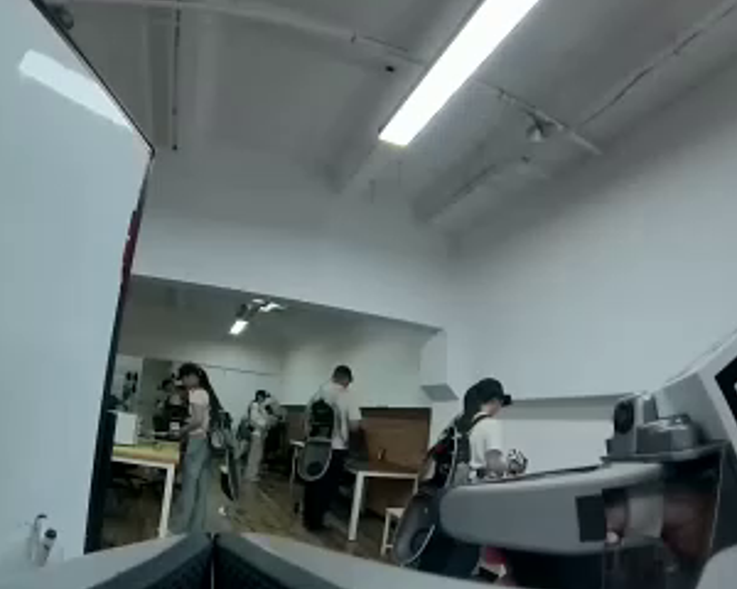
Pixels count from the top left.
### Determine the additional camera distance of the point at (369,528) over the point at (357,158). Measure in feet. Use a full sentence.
Relative to the camera, the point at (369,528) is deeper than the point at (357,158) by 1.8 ft.

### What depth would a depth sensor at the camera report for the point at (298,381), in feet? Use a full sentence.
Relative to the camera, the point at (298,381) sits at a depth of 14.9 ft.

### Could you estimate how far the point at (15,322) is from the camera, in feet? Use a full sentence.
The camera sees the point at (15,322) at a depth of 1.0 ft.

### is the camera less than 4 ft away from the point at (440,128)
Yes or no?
no

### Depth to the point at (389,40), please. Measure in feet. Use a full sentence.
Measured from the camera, the point at (389,40) is 6.6 ft away.

